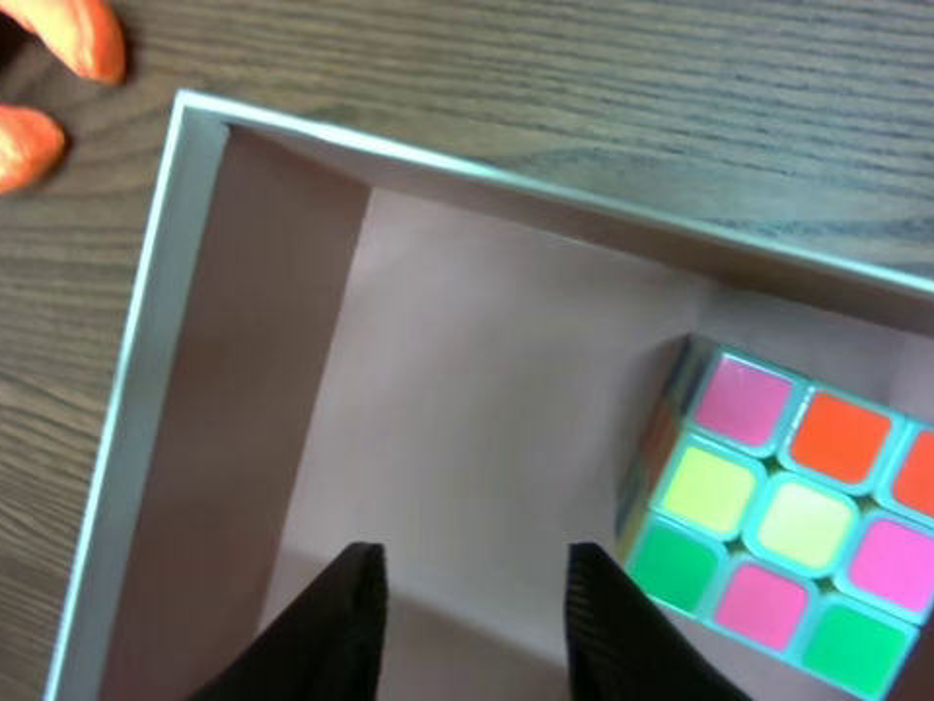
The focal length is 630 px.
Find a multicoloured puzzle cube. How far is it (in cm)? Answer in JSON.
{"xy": [804, 499], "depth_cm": 12.4}
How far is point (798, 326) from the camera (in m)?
0.18
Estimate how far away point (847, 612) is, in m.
0.12
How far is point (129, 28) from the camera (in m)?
0.22
